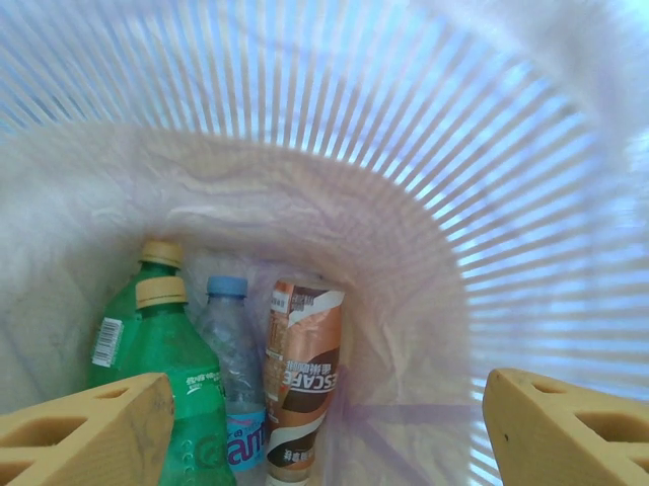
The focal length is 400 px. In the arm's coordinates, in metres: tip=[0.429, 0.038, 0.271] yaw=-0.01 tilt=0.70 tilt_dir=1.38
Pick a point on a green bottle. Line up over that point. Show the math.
Green bottle: pixel (160, 258)
Spot straight below the gripper: (288, 358)
Gap right in the picture ≈ -0.094 m
Gap up in the picture ≈ 0.072 m
Picture right, in the arm's axes = (cos(yaw), sin(yaw)) = (cos(-0.01), sin(-0.01)) = (1.000, -0.010)
Picture up, in the arm's axes = (-sin(yaw), cos(yaw)) = (0.010, 1.000)
Move = gap right × picture right + gap up × picture up = -0.094 × (1.000, -0.010) + 0.072 × (0.010, 1.000) = (-0.093, 0.073) m
New position = tip + move = (0.429, 0.038) + (-0.093, 0.073) = (0.336, 0.111) m
Distance to move = √((-0.093)² + 0.073²) = 0.118 m
Lined up before the move (within 0.02 m)? 0.118 ≥ 0.02, so no
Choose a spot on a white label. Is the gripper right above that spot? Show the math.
White label: pixel (112, 326)
Spot straight below the gripper: (288, 358)
Gap right in the picture ≈ -0.121 m
Gap up in the picture ≈ 0.024 m
Picture right, in the arm's axes = (cos(yaw), sin(yaw)) = (cos(-0.01), sin(-0.01)) = (1.000, -0.010)
Picture up, in the arm's axes = (-sin(yaw), cos(yaw)) = (0.010, 1.000)
Move = gap right × picture right + gap up × picture up = -0.121 × (1.000, -0.010) + 0.024 × (0.010, 1.000) = (-0.121, 0.025) m
New position = tip + move = (0.429, 0.038) + (-0.121, 0.025) = (0.308, 0.063) m
Distance to move = √((-0.121)² + 0.025²) = 0.124 m
Lined up (within 0.02 m)? 0.124 ≥ 0.02, so no
